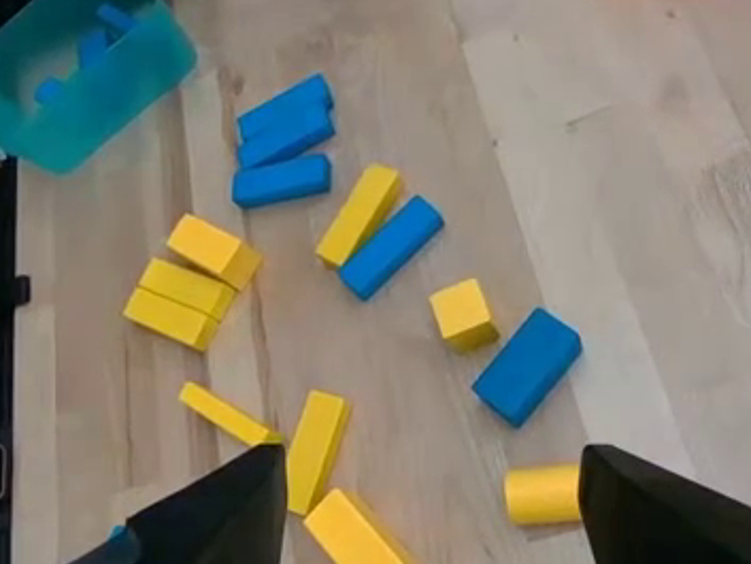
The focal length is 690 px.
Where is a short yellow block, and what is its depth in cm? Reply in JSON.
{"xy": [207, 243], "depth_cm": 49.0}
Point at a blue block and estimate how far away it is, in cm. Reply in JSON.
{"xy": [541, 350], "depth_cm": 38.0}
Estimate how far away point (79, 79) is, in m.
0.55
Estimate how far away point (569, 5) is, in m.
0.48
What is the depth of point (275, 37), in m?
0.57
